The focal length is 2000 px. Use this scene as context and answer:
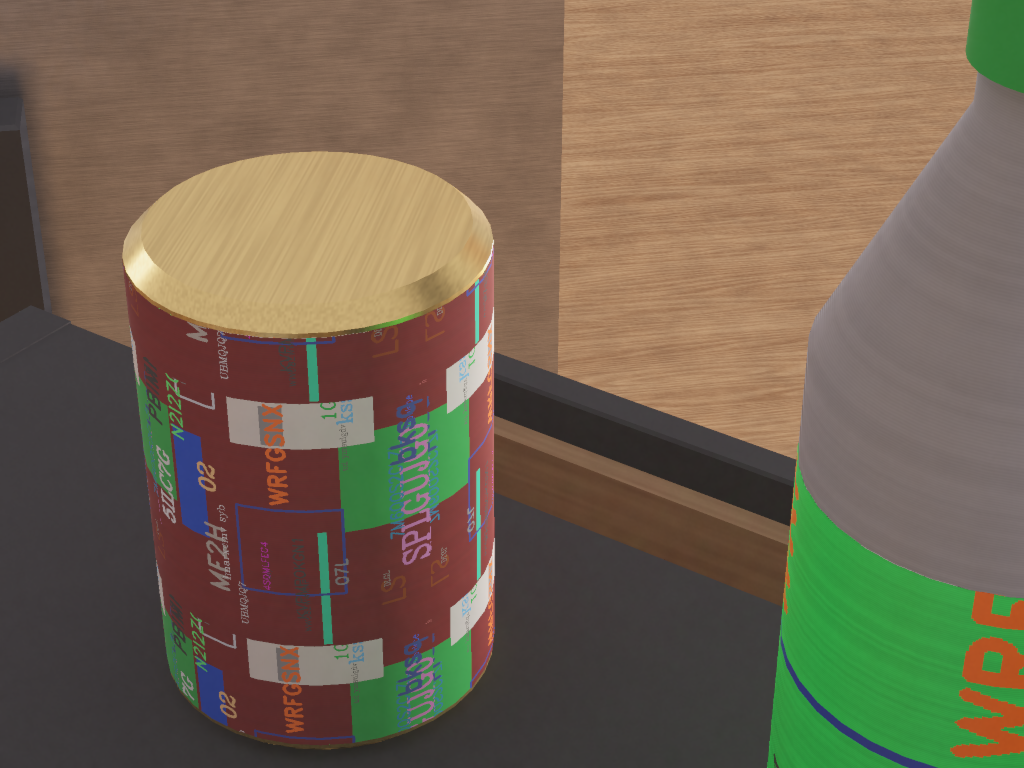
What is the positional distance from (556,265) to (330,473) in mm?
1723

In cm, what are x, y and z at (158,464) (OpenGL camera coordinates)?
(-7.2, -1.6, -40.6)

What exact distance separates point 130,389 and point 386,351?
194 millimetres

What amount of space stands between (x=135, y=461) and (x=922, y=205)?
0.291m

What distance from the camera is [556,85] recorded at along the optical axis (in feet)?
6.547

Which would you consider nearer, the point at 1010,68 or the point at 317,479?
the point at 1010,68

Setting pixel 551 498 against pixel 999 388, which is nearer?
pixel 999 388

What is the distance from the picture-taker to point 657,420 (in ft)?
1.887

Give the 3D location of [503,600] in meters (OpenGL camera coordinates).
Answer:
(-0.002, -0.051, -0.475)

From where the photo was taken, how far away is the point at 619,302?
3104mm

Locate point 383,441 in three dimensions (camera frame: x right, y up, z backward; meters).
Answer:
(-0.025, -0.011, -0.388)

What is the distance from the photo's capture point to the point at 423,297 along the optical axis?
38.0cm

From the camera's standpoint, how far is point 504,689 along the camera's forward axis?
447mm

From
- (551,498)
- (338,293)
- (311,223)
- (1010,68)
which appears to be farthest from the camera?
(551,498)

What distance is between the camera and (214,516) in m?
0.399

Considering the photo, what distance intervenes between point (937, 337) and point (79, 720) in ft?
0.776

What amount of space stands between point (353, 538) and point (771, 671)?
111 millimetres

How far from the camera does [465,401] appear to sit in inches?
15.74

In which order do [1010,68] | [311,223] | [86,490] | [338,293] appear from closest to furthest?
[1010,68] < [338,293] < [311,223] < [86,490]

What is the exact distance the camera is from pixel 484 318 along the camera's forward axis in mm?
399

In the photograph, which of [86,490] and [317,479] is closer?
[317,479]

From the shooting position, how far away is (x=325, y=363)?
0.375 metres

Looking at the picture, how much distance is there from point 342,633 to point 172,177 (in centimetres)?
162.0
